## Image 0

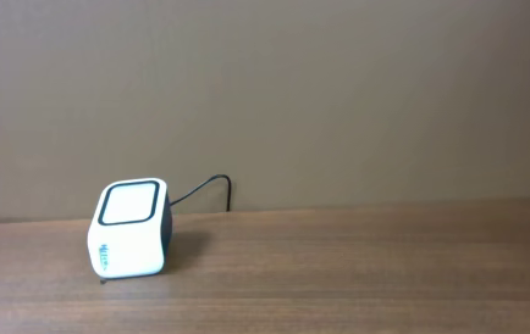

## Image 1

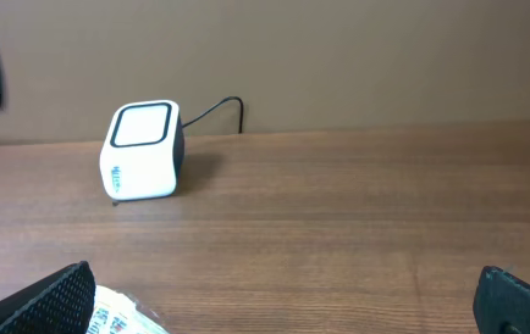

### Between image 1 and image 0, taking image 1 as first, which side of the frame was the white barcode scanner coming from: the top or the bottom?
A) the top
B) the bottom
A) the top

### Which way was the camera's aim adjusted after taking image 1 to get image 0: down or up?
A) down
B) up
B) up

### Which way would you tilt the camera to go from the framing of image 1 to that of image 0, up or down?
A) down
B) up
B) up

